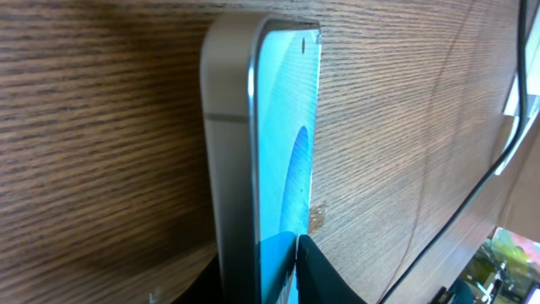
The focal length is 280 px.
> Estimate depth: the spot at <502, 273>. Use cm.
Approximately 178.9 centimeters.
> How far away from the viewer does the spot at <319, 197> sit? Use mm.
Somewhere near 138 millimeters.
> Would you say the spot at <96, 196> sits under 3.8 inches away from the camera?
yes
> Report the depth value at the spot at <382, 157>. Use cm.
The camera is 16.9 centimeters from the spot at <382, 157>.
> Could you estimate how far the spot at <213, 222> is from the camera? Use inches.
Its depth is about 3.9 inches.
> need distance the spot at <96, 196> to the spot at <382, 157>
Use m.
It's about 0.152 meters.
